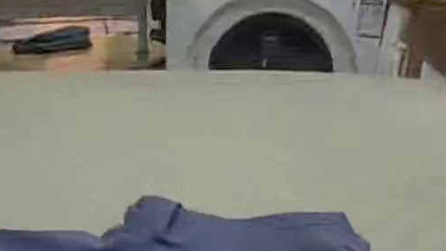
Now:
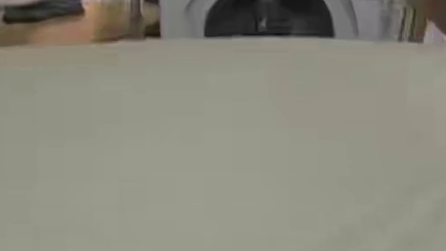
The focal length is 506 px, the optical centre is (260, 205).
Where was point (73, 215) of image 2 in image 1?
[83, 218]
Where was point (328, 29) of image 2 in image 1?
[328, 66]
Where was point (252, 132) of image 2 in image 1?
[253, 152]
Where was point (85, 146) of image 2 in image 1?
[95, 160]
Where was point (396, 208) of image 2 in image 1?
[387, 220]
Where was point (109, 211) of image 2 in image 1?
[118, 215]
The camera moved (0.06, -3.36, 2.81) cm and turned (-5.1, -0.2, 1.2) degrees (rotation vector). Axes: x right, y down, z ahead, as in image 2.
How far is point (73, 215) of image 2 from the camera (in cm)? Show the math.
In image 1: (83, 218)
Lens distortion: too large to triangulate
Estimated depth ≈ 41.5 cm
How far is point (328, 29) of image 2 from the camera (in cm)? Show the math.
In image 1: (328, 66)
Lens distortion: too large to triangulate
Estimated depth ≈ 129.4 cm
